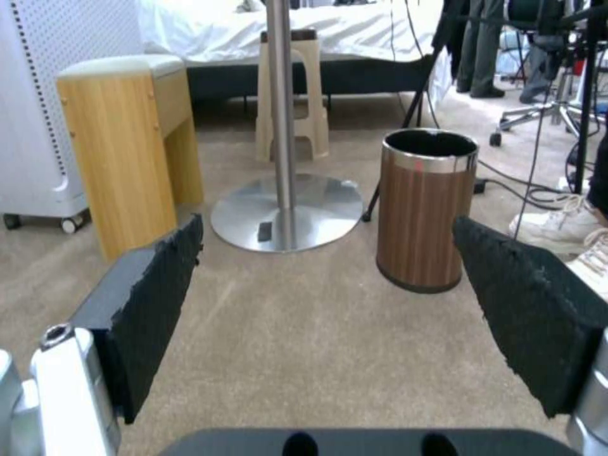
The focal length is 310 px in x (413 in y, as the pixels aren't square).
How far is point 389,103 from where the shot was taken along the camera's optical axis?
8.602 ft

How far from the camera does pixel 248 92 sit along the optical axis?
205.0cm

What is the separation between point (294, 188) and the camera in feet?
3.653

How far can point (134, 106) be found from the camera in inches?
31.16

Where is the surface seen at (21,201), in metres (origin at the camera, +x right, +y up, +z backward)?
(-0.986, 0.061, -1.060)

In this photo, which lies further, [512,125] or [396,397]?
[512,125]

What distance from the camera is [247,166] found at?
5.091ft

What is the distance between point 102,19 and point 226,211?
704mm

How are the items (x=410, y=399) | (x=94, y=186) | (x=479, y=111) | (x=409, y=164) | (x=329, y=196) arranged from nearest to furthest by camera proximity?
(x=410, y=399) → (x=409, y=164) → (x=94, y=186) → (x=329, y=196) → (x=479, y=111)

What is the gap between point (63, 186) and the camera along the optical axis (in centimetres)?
101.6

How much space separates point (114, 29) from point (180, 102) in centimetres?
44.9

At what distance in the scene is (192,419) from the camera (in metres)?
0.514

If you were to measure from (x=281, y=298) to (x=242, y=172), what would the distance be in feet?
2.725

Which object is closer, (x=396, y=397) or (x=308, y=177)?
(x=396, y=397)

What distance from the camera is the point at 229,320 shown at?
696mm

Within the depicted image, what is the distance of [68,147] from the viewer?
1.024 m

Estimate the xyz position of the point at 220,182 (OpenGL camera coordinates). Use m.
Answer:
(-0.381, 0.143, -1.382)

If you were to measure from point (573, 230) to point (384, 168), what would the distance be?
50.8cm

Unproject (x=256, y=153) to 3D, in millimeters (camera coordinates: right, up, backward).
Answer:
(-250, 279, -1601)

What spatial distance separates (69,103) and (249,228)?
0.533m

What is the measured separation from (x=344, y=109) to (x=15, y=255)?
83.10 inches

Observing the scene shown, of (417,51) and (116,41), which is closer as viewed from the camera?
(116,41)

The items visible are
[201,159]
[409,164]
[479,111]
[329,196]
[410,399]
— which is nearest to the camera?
[410,399]
